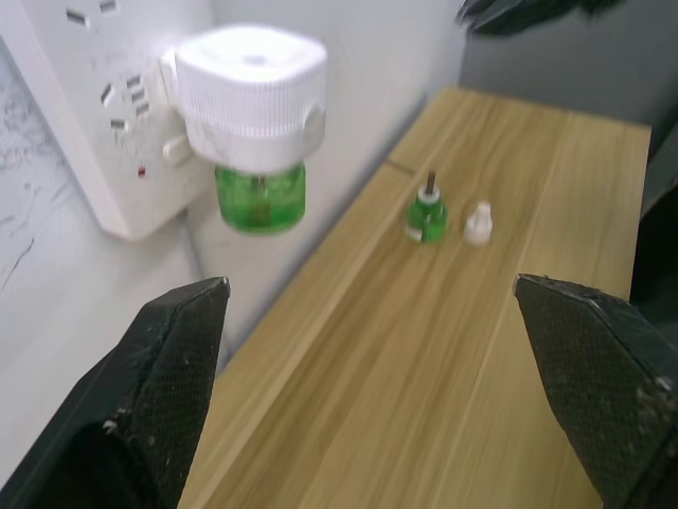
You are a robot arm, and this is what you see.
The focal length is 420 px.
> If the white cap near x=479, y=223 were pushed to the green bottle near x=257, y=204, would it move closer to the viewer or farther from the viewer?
closer
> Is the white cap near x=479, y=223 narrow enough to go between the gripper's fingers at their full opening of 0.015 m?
No
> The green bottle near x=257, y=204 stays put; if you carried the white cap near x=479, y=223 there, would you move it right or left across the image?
left
